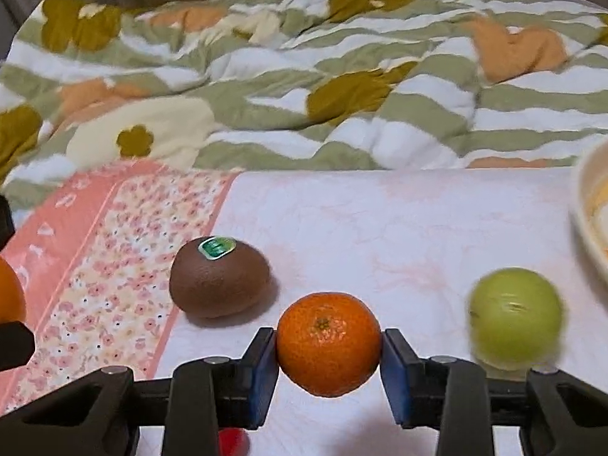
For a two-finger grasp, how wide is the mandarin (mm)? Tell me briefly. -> Measured across, the mandarin comes to 29 mm.
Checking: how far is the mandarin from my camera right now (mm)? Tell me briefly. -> Measured from the camera, the mandarin is 121 mm away.
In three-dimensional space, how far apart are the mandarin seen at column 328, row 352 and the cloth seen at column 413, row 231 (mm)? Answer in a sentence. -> The segment joining the mandarin and the cloth has a length of 206 mm.
